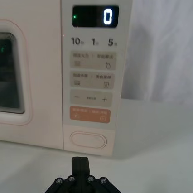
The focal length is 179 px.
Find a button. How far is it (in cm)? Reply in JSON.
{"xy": [88, 140], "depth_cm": 28.1}
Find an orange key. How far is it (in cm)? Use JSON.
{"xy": [90, 114], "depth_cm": 26.0}
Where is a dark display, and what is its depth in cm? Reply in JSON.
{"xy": [95, 16], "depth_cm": 20.3}
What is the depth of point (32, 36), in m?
0.23
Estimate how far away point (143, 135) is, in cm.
36.1
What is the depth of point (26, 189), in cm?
24.8
